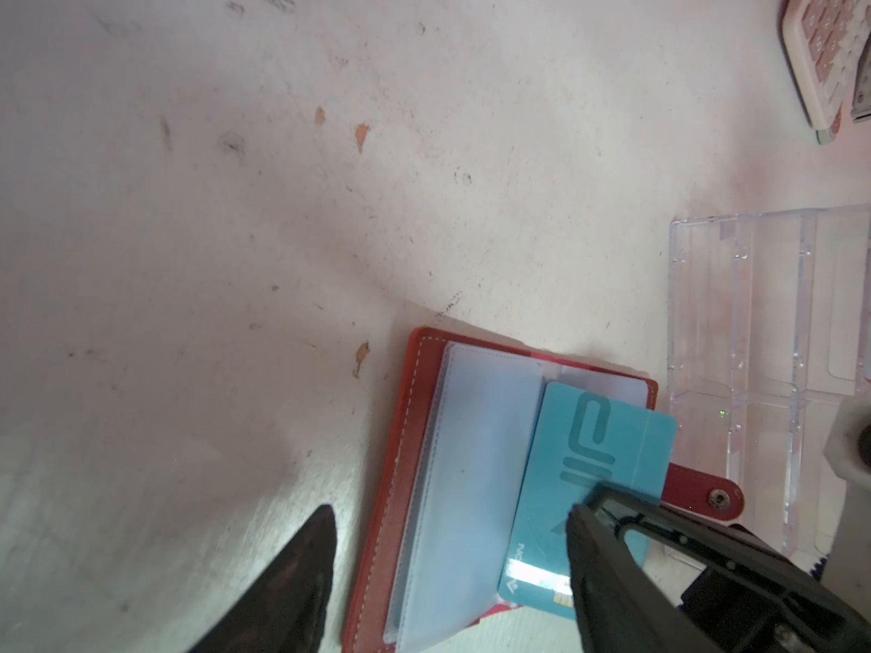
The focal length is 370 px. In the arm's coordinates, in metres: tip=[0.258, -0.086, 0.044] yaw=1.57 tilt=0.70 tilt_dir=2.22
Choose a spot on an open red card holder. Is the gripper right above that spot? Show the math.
Open red card holder: at (393, 480)
Where the gripper would land: (390, 475)
Gap right in the image: about 0.001 m
Gap up in the image: about -0.002 m
Image right, in the arm's axes = (cos(yaw), sin(yaw)) = (cos(1.57), sin(1.57)) = (0.001, 1.000)
Image up, in the arm's axes = (-sin(yaw), cos(yaw)) = (-1.000, 0.001)
Move = gap right * image right + gap up * image up = 0.001 * (0.001, 1.000) + (-0.002) * (-1.000, 0.001) = (0.002, 0.001) m
Target = tip + move = (0.258, -0.086) + (0.002, 0.001) = (0.260, -0.085) m
Length of the move = sqrt(0.002^2 + 0.001^2) = 0.002 m
Lined up (within 0.02 m)? 0.002 < 0.02, so yes
